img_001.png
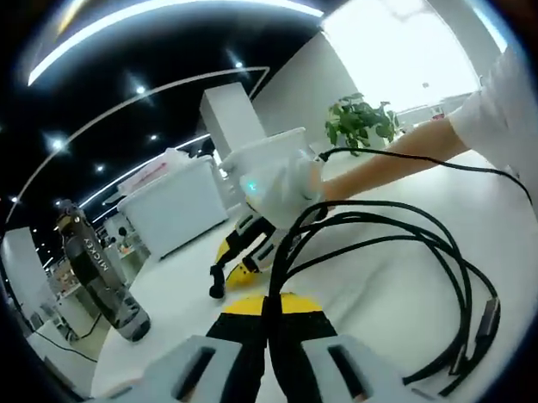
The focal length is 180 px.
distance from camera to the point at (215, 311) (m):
0.20
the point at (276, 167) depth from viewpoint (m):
0.17
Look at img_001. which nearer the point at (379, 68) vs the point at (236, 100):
point at (379, 68)
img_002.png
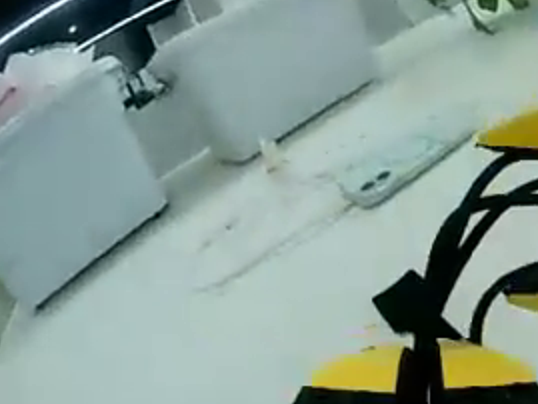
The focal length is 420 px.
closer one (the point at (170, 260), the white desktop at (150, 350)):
white desktop at (150, 350)
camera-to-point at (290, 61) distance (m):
0.72
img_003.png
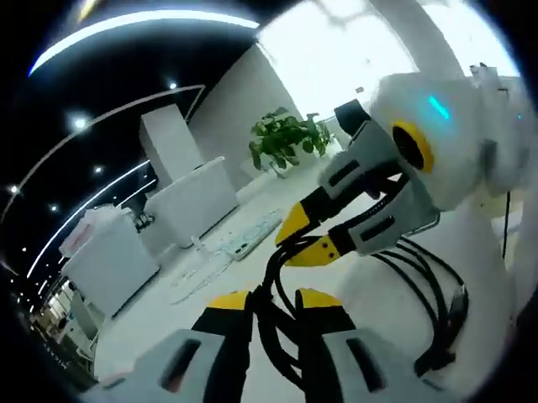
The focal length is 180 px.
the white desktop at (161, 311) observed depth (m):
0.30
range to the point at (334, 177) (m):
0.13
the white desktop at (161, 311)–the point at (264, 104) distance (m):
2.92
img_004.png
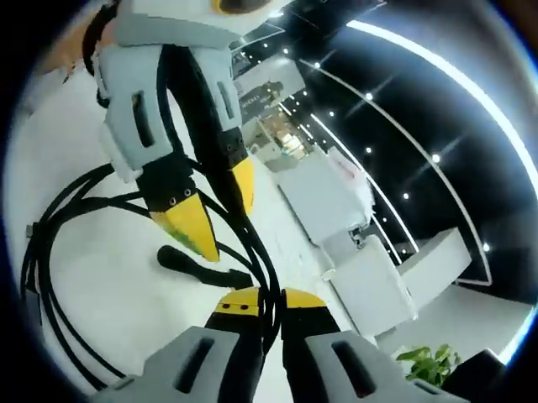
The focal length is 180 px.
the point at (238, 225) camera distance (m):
0.12
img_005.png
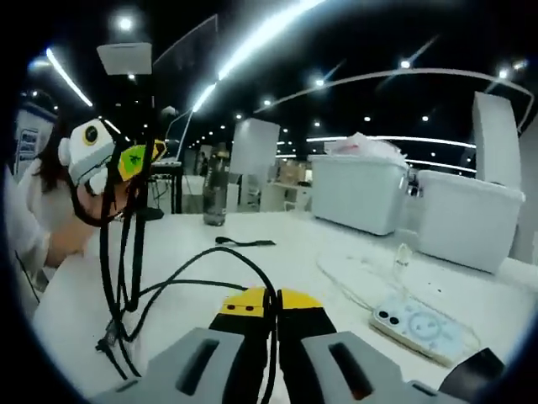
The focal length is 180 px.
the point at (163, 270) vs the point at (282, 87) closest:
point at (163, 270)
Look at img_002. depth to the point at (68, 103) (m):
0.62
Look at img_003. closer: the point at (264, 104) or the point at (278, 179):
point at (278, 179)
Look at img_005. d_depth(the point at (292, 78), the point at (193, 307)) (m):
2.76
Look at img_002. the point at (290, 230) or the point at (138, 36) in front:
point at (290, 230)
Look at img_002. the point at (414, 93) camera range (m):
0.61
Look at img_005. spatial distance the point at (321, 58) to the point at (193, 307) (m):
3.30
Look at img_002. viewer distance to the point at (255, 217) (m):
0.51
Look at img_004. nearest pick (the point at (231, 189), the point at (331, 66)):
point at (231, 189)
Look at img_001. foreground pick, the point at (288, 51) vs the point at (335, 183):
point at (335, 183)
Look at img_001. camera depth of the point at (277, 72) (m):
3.16
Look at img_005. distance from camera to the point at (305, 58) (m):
2.25
